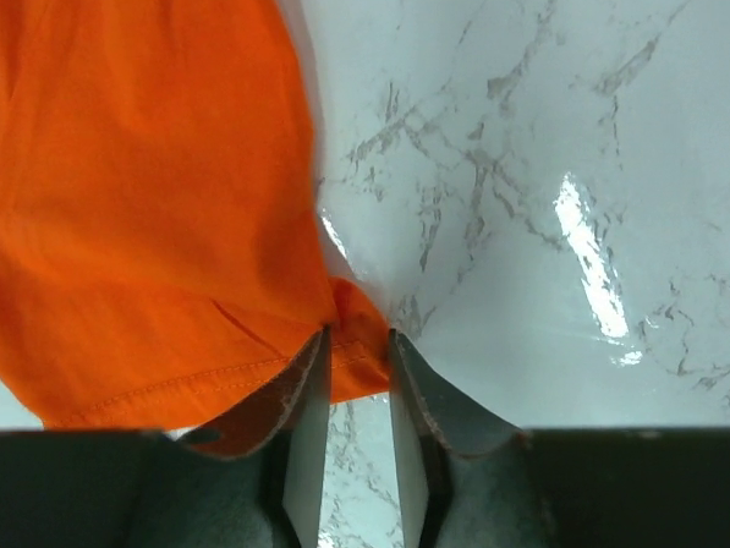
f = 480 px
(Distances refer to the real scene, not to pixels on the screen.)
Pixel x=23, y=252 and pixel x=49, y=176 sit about 0.031 m from each other.
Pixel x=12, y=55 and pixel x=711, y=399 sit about 0.237 m from each other.
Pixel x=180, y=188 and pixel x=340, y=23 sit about 0.070 m from each other.
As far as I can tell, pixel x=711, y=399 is 0.134 m from the camera.
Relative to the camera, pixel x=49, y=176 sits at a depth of 0.160 m.
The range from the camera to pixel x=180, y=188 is 0.152 m.
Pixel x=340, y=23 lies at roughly 0.132 m from the camera.
